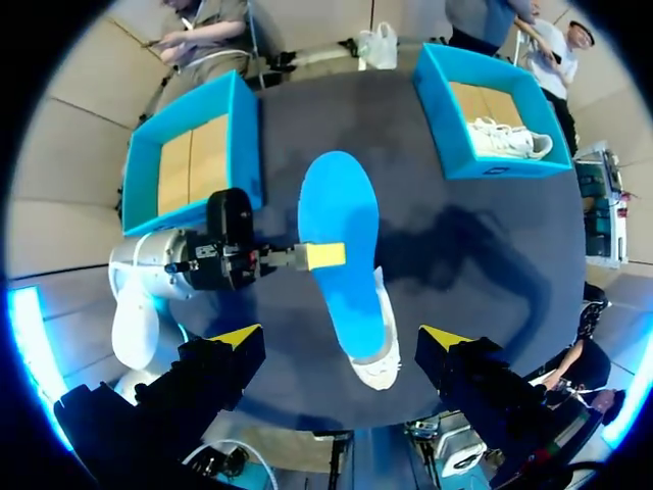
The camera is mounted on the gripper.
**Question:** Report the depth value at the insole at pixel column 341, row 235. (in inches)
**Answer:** 8.9

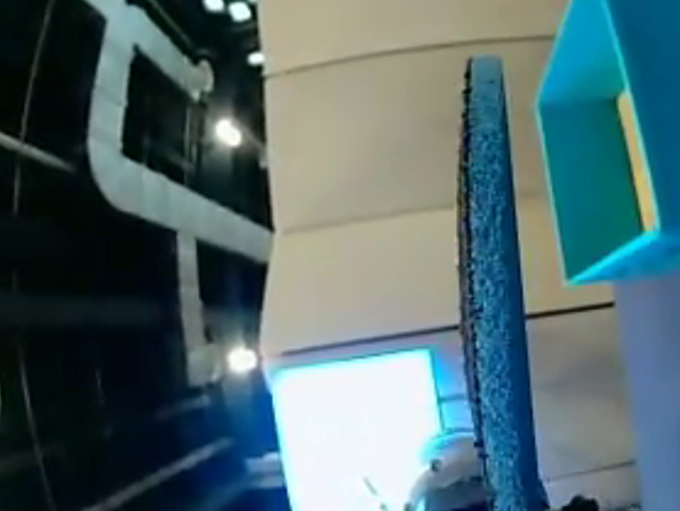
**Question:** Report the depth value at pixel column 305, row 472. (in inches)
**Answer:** 73.9

